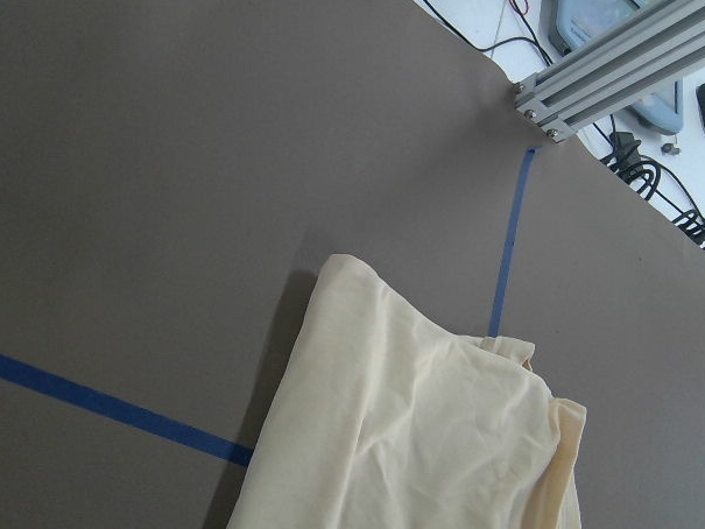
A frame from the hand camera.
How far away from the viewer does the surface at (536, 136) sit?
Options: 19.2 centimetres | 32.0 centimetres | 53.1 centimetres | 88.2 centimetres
53.1 centimetres
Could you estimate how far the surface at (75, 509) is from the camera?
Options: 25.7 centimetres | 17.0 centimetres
25.7 centimetres
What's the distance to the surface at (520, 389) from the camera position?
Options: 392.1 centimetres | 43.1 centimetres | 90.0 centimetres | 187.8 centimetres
43.1 centimetres
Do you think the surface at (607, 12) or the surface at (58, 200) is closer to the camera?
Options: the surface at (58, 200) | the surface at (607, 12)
the surface at (58, 200)
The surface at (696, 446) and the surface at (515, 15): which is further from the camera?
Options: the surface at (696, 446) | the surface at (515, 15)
the surface at (515, 15)
